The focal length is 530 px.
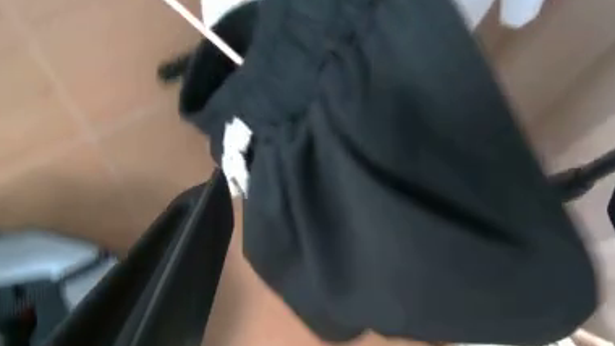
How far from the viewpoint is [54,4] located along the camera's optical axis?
135.5cm

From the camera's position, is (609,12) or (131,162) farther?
(131,162)

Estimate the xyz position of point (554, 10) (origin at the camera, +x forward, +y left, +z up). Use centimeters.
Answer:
(85.1, -41.5, 27.5)

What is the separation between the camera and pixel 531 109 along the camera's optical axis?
1021 mm

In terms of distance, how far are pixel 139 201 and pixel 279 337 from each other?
44.0 cm

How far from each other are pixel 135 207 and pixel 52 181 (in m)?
0.18

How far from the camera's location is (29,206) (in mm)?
1206

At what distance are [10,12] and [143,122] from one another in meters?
0.39

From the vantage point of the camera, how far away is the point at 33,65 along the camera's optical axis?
130.3cm

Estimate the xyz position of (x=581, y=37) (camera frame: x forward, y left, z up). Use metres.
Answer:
(0.810, -0.444, 0.221)

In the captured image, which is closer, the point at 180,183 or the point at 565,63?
the point at 565,63

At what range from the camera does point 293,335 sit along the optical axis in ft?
3.93

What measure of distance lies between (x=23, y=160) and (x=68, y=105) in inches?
6.14

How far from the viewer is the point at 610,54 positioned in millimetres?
767

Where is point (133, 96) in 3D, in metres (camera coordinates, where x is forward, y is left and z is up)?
(1.313, 0.399, 0.176)

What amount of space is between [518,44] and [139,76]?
0.87m

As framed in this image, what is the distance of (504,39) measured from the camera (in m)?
1.01

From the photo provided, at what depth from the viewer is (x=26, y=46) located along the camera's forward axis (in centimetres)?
131.5

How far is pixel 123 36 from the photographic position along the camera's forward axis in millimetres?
1354

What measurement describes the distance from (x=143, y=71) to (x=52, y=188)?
0.34 metres
